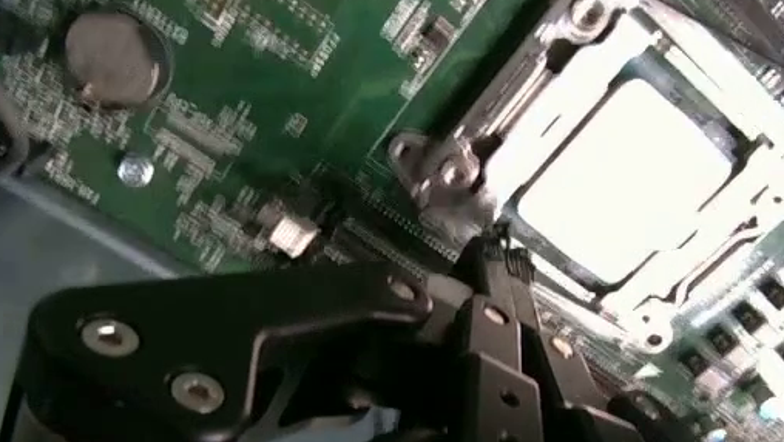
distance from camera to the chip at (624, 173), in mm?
Roughly 151 mm.

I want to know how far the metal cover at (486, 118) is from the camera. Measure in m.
It's 0.145 m away.

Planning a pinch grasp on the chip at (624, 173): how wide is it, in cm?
Around 4.4 cm across.

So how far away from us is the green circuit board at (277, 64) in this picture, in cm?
The depth is 14.4 cm.

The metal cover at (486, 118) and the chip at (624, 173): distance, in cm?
About 3.7 cm apart.

